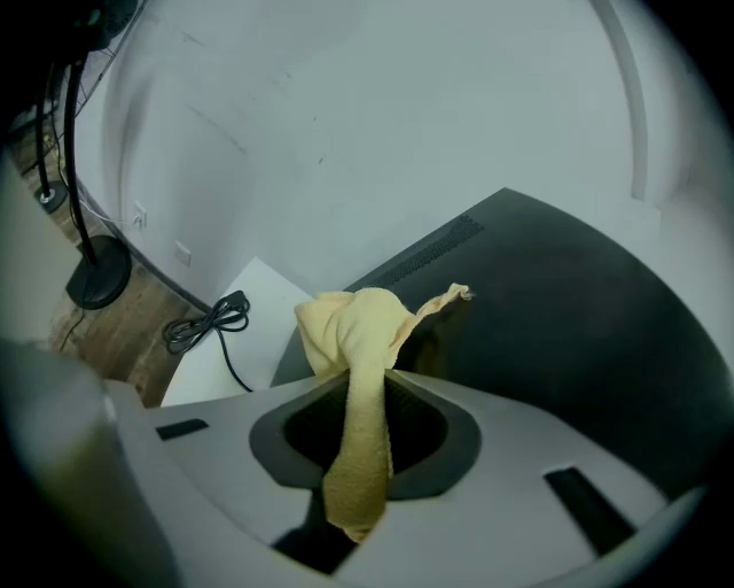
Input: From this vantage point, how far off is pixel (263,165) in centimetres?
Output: 32.7 centimeters
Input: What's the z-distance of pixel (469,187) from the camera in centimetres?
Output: 34.8 centimeters
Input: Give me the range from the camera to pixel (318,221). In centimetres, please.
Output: 42.7 centimeters
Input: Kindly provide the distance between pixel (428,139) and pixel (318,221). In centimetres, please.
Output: 32.4 centimeters
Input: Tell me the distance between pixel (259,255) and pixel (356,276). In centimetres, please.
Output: 32.2 centimeters
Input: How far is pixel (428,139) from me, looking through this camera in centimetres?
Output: 28.8 centimeters
